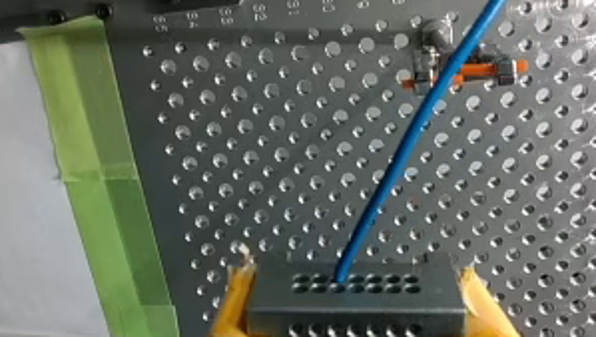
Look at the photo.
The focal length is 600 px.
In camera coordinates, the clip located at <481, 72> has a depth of 19.4 cm.
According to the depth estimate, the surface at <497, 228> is 37.1 cm from the camera.
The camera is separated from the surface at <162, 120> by 38.5 cm.
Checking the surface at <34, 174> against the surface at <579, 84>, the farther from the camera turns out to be the surface at <34, 174>.
